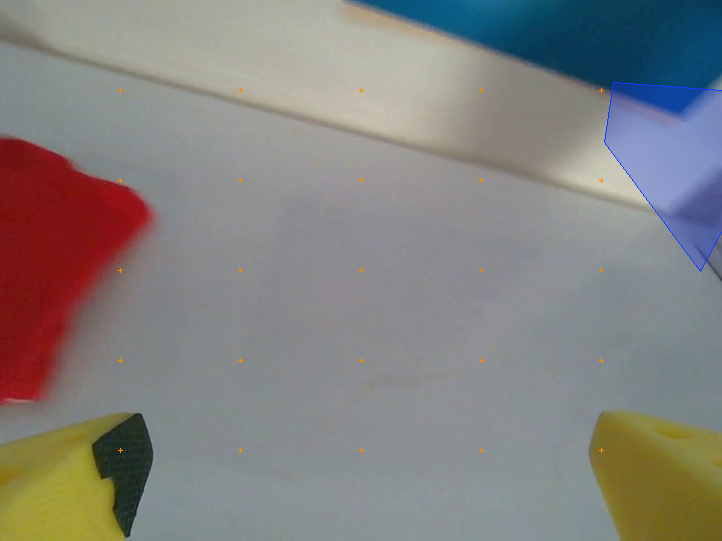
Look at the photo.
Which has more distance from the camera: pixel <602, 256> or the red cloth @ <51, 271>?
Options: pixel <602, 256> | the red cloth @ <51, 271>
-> pixel <602, 256>
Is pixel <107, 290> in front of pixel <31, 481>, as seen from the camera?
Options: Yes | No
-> No
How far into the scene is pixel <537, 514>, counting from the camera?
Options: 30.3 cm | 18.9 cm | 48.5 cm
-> 30.3 cm
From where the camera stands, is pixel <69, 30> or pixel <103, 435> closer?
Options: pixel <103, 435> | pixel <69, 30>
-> pixel <103, 435>
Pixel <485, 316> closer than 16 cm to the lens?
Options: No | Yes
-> No
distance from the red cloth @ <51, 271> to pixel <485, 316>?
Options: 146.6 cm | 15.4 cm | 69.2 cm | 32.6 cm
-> 32.6 cm
